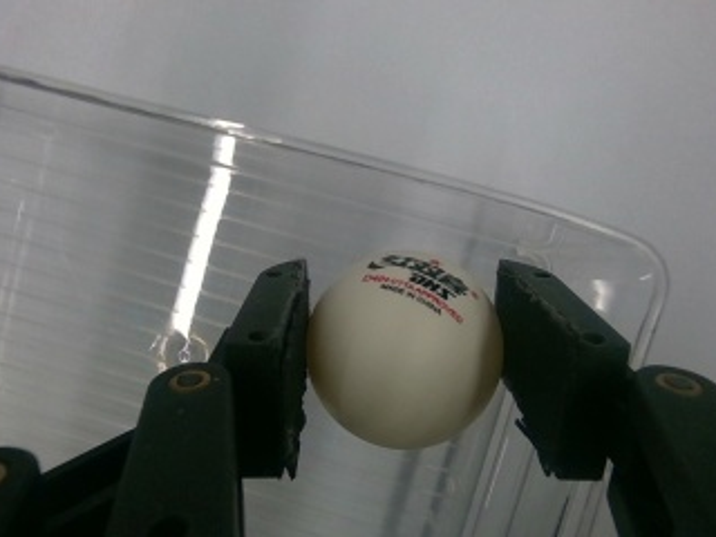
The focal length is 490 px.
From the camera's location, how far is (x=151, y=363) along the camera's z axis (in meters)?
0.194

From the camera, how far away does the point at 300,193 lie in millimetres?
185

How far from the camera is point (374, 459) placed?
0.190 m

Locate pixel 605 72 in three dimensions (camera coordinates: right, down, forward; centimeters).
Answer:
(9.0, -7.2, 17.6)

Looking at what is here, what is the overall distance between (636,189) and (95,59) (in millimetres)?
212

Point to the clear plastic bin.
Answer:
[54,278]

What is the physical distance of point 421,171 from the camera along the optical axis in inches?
7.17

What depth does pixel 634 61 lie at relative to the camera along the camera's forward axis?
0.574ft

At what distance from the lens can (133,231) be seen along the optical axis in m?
0.190

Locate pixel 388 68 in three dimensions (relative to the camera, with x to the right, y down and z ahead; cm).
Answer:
(1.1, -7.5, 18.0)

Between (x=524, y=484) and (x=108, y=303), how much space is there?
179 millimetres

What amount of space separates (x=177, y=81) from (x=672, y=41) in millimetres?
184

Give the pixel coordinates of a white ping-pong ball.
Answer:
(403,347)

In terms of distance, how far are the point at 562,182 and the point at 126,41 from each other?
17.5 centimetres

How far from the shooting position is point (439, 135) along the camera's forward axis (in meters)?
0.181

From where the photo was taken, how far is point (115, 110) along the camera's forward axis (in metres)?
0.188
